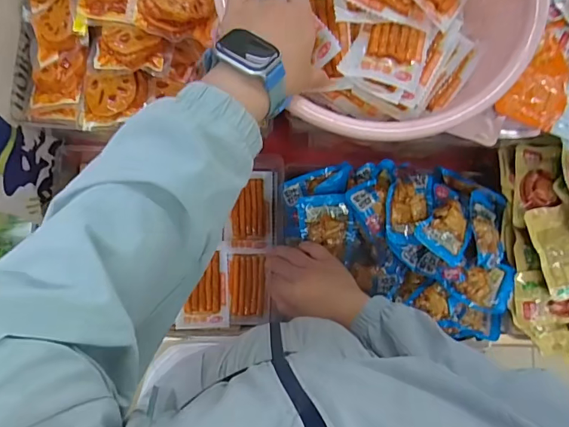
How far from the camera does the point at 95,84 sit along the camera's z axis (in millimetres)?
476

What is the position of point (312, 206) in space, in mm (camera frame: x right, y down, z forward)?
(36, -10, 559)

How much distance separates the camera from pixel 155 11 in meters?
0.453

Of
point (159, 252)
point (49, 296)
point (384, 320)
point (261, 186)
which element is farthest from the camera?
point (261, 186)

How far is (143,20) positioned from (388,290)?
43.2cm

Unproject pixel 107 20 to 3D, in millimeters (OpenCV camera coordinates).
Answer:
(-193, -211, 469)

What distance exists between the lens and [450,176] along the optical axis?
1.905ft

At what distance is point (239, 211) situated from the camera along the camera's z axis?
61.8 centimetres

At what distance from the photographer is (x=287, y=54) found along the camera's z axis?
1.160 feet

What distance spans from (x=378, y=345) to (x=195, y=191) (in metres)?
0.293

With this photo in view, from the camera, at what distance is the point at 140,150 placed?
0.285 metres

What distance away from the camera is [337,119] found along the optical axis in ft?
1.302

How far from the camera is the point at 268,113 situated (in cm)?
34.1

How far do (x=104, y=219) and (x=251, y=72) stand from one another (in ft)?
0.485

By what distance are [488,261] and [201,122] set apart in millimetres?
426

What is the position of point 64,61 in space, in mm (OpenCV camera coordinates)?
(-246, -169, 480)

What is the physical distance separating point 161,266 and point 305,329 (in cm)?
22.3

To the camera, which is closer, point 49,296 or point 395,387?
point 49,296

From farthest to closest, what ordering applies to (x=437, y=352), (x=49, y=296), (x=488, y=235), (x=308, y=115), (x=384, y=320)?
(x=488, y=235)
(x=384, y=320)
(x=437, y=352)
(x=308, y=115)
(x=49, y=296)

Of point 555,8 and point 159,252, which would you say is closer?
point 159,252

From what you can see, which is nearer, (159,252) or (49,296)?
(49,296)

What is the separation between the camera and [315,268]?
530 mm

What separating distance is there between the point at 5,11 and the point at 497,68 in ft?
1.733
